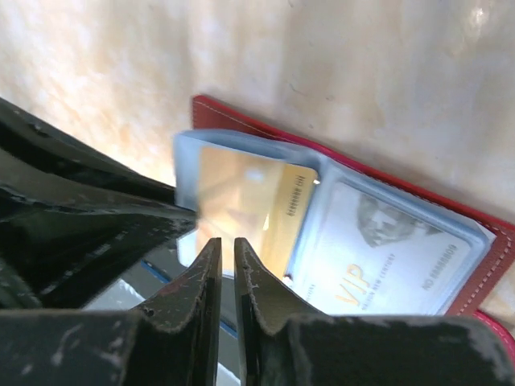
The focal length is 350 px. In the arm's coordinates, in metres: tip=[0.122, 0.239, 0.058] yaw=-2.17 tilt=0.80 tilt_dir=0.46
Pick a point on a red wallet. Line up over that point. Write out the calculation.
Red wallet: at (215, 116)
Spot straight below the gripper: (273, 213)
Offset right in the picture ≈ -0.051 m
Offset up in the picture ≈ 0.035 m
Picture right, in the arm's axes = (cos(yaw), sin(yaw)) = (cos(-2.17), sin(-2.17)) = (-0.564, -0.826)
Picture up, in the arm's axes = (-sin(yaw), cos(yaw)) = (0.826, -0.564)
Move = offset right × picture right + offset up × picture up = -0.051 × (-0.564, -0.826) + 0.035 × (0.826, -0.564) = (0.058, 0.022) m
Target = tip + move = (0.122, 0.239) + (0.058, 0.022) = (0.180, 0.261) m
Distance to move = √(0.058² + 0.022²) = 0.062 m
Lined up to begin with (within 0.02 m)? 0.062 ≥ 0.02, so no
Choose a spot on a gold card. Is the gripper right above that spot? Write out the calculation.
Gold card: at (255, 192)
Spot straight below the gripper: (273, 213)
Offset right in the picture ≈ -0.008 m
Offset up in the picture ≈ 0.010 m
Picture right, in the arm's axes = (cos(yaw), sin(yaw)) = (cos(-2.17), sin(-2.17)) = (-0.564, -0.826)
Picture up, in the arm's axes = (-sin(yaw), cos(yaw)) = (0.826, -0.564)
Move = offset right × picture right + offset up × picture up = -0.008 × (-0.564, -0.826) + 0.010 × (0.826, -0.564) = (0.013, 0.001) m
Target = tip + move = (0.122, 0.239) + (0.013, 0.001) = (0.135, 0.240) m
Distance to move = √(0.013² + 0.001²) = 0.013 m
Lined up (within 0.02 m)? 0.013 < 0.02, so yes
